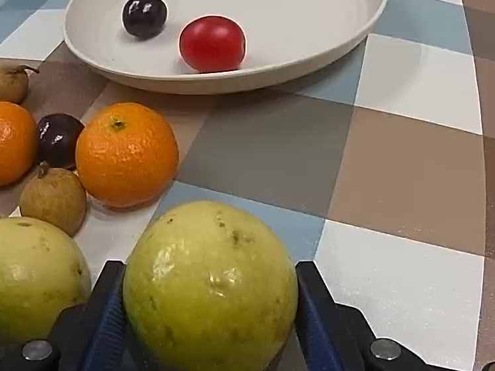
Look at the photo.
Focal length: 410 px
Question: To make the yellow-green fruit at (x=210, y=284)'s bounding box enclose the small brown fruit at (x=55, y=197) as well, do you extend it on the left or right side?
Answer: left

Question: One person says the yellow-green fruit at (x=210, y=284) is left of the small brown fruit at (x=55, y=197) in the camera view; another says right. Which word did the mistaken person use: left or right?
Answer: left

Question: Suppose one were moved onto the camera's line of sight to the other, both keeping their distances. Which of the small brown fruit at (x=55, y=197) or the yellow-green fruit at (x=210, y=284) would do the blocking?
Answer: the yellow-green fruit

